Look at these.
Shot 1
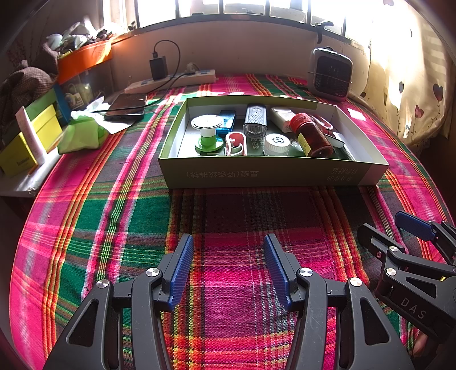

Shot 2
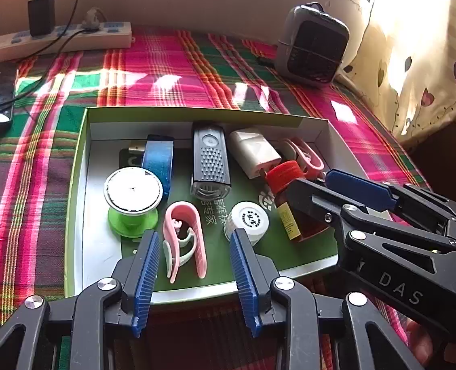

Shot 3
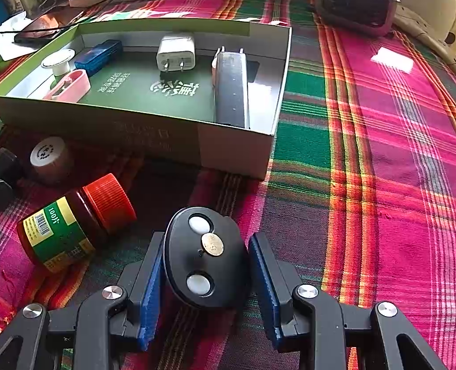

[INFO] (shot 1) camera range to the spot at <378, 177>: 0.148 m
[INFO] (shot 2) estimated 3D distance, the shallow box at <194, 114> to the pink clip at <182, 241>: 0.109 m
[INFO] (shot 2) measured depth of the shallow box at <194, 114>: 0.201 m
